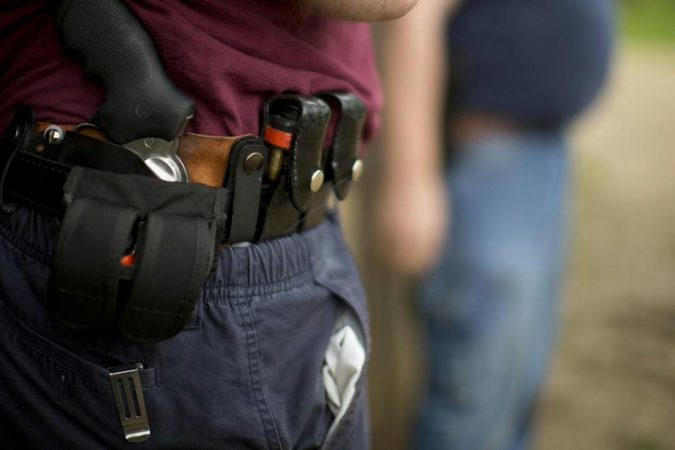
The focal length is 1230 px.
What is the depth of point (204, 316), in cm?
81.8
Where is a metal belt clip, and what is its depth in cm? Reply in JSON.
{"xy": [130, 401], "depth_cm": 80.7}
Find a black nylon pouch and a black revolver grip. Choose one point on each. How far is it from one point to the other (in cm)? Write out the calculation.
Black nylon pouch: pixel (157, 254), depth ≈ 76.5 cm
Black revolver grip: pixel (121, 66), depth ≈ 80.8 cm
Gap in the image plane ≈ 12.4 cm
Depth gap = 80.8 − 76.5 = 4.3 cm
Total distance = √(gap in the image plane² + depth gap²) = √(12.4² + 4.3²) = 13.1 cm
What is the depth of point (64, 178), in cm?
80.3
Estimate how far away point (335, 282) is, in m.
0.894
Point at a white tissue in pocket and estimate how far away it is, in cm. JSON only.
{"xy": [343, 372], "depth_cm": 88.2}
